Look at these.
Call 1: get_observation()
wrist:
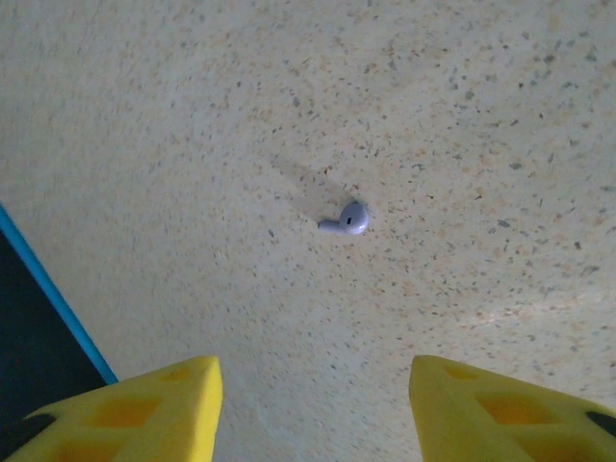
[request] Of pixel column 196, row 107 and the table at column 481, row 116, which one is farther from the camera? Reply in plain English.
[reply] Probably pixel column 196, row 107.
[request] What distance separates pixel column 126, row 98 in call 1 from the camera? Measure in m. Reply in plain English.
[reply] 0.268 metres from the camera.
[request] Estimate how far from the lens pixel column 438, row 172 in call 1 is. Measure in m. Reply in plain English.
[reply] About 0.175 metres.
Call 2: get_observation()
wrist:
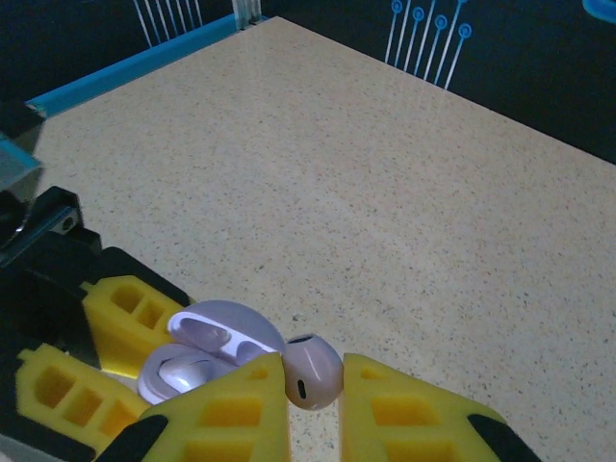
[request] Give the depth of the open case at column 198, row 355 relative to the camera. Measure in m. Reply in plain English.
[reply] It's about 0.132 metres away.
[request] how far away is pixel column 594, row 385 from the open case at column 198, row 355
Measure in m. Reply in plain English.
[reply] I'd say 0.336 metres.
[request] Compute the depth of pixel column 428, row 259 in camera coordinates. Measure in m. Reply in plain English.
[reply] 0.382 metres or so.
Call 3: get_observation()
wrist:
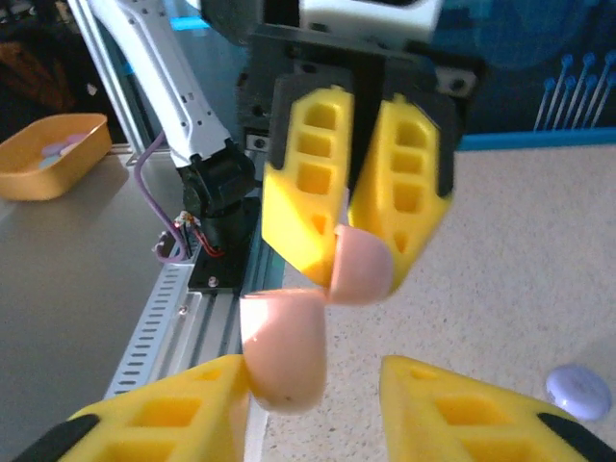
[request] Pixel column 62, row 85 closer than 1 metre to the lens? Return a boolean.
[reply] False
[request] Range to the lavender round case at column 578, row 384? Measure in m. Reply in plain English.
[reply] Estimated at 0.338 metres.
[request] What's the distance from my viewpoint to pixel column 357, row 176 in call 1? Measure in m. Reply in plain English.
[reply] I'd say 0.197 metres.
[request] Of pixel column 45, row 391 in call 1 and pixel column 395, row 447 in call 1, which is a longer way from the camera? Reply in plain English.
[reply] My answer is pixel column 45, row 391 in call 1.
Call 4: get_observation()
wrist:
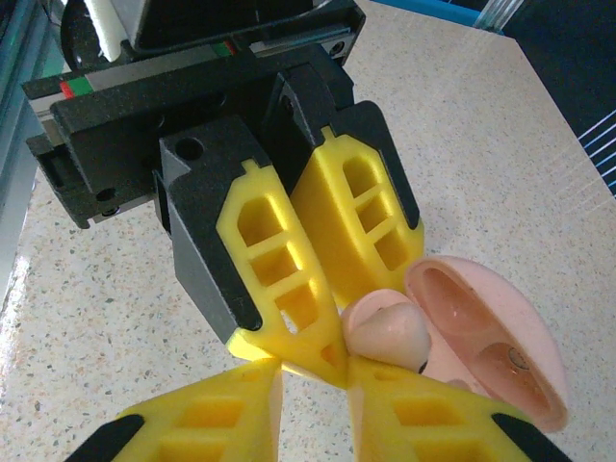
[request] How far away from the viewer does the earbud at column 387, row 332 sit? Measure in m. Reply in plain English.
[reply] It's roughly 0.084 metres from the lens.
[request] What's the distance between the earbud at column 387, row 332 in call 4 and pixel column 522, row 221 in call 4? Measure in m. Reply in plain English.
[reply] Approximately 0.437 metres.
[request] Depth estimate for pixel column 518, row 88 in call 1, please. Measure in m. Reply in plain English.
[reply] It's 0.145 metres away.
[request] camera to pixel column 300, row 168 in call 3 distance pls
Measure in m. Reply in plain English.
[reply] Pixel column 300, row 168 in call 3 sits about 0.119 metres away.
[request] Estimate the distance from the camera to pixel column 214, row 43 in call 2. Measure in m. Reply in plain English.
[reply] It's 0.692 metres away.
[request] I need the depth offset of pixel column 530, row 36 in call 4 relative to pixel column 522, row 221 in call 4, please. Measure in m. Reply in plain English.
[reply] It's 0.235 metres deeper.
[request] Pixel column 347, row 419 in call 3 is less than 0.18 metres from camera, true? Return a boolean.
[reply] False
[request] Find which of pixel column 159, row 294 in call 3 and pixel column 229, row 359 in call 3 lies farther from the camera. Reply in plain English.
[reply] Probably pixel column 159, row 294 in call 3.
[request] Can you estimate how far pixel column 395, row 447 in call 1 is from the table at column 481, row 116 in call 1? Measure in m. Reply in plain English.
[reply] The distance is about 0.229 metres.
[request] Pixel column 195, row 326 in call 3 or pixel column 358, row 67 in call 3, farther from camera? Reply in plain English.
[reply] The farther one is pixel column 195, row 326 in call 3.
